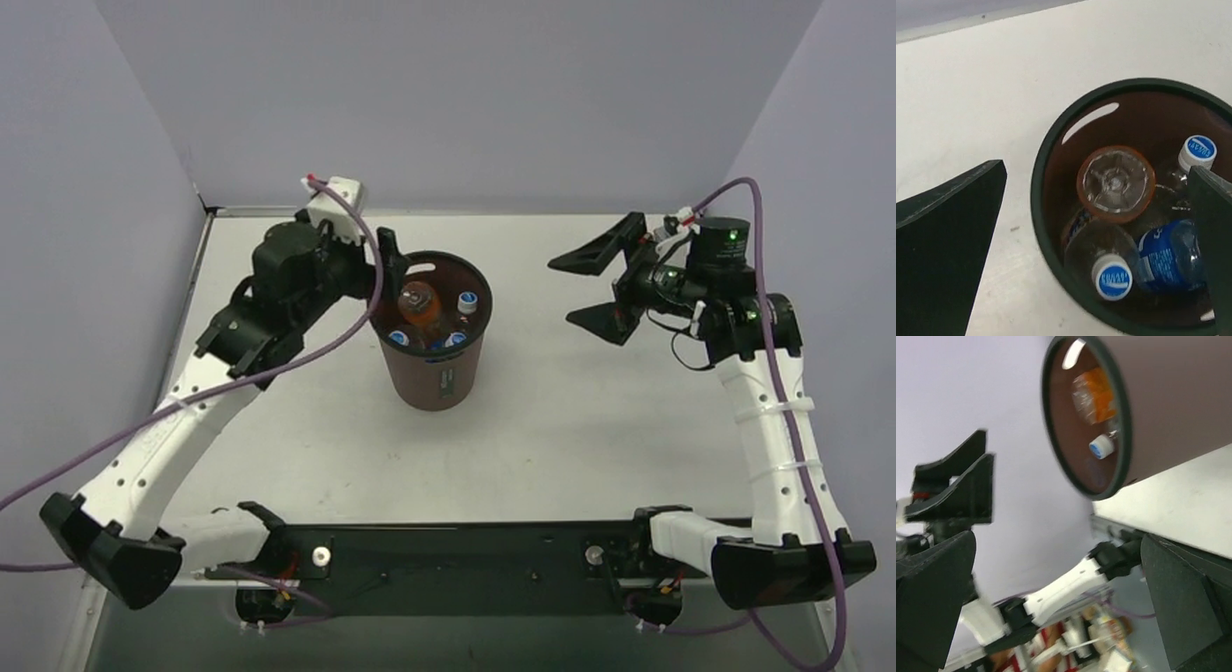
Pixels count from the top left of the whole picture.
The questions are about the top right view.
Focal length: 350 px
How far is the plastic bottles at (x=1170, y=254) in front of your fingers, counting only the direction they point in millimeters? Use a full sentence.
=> The approach depth from the fingertips to the plastic bottles at (x=1170, y=254) is about 30 millimetres.
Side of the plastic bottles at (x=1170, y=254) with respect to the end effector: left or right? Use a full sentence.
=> With respect to the fingers, the plastic bottles at (x=1170, y=254) are located on the right.
